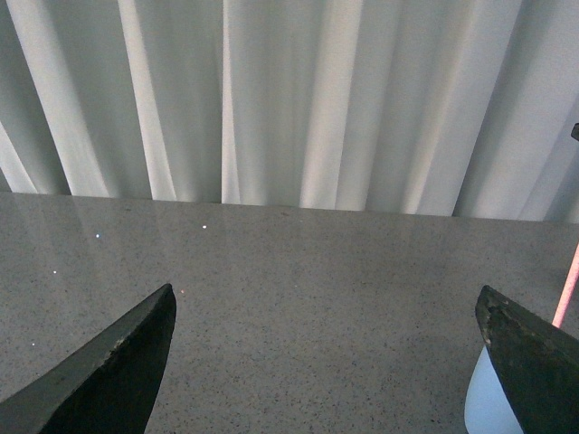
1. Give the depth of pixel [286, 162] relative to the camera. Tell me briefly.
Around 25.9 in.
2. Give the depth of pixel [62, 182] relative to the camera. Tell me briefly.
Around 27.9 in.
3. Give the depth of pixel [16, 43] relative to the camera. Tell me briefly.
Around 22.2 in.
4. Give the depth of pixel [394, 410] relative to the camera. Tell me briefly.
Around 13.8 in.
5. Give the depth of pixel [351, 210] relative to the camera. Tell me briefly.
Around 26.9 in.
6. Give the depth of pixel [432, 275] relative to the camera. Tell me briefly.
Around 20.8 in.
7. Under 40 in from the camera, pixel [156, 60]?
yes
